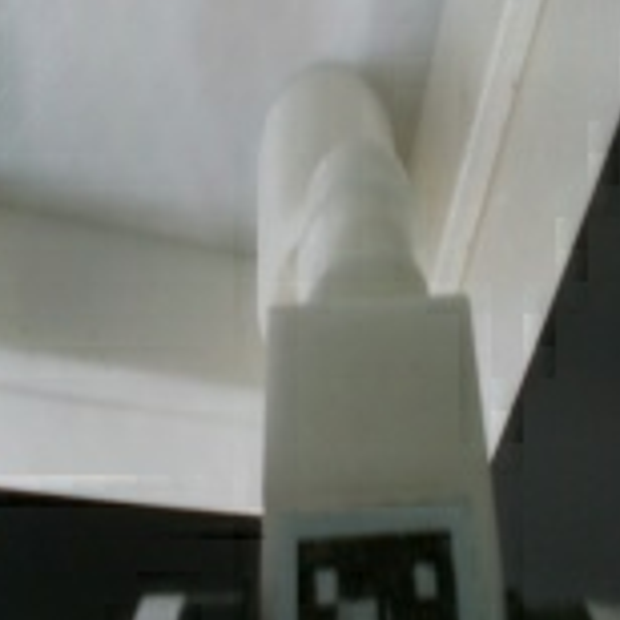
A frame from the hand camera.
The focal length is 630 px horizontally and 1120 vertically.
Where in the image can you see the slab? Write missing for anything that's not in the picture.
[82, 106]
